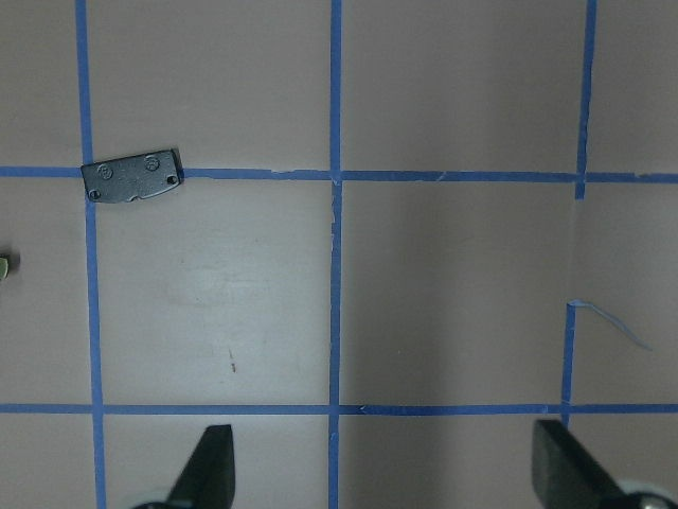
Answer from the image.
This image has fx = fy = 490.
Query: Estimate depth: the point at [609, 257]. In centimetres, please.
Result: 49.5 cm
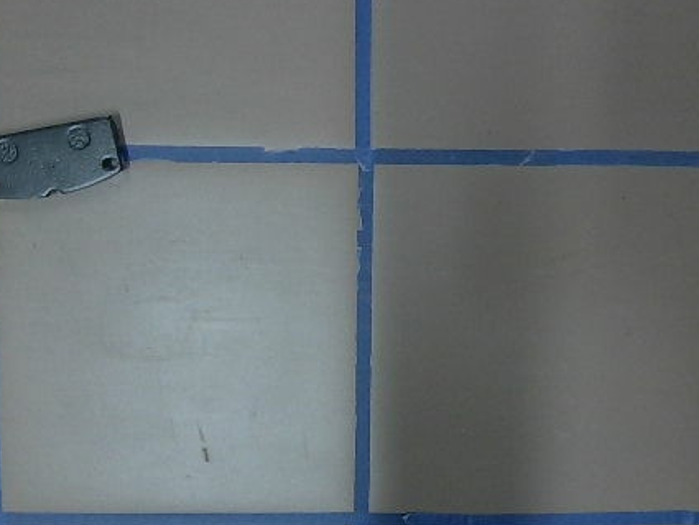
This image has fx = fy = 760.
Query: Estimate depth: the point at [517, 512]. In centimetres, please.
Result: 50.1 cm
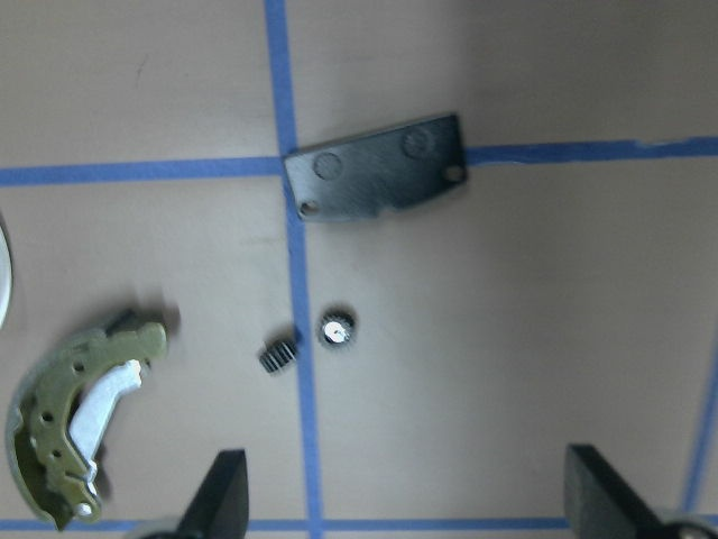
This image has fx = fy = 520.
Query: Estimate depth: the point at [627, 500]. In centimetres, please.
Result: 11.4 cm
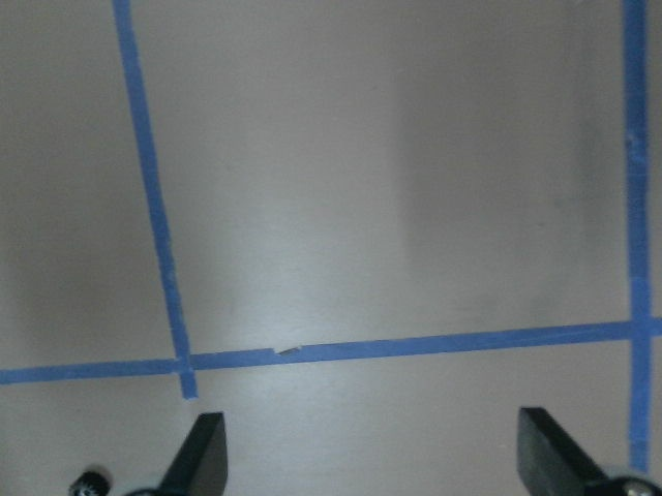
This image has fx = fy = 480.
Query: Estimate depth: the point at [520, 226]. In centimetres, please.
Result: 24.1 cm
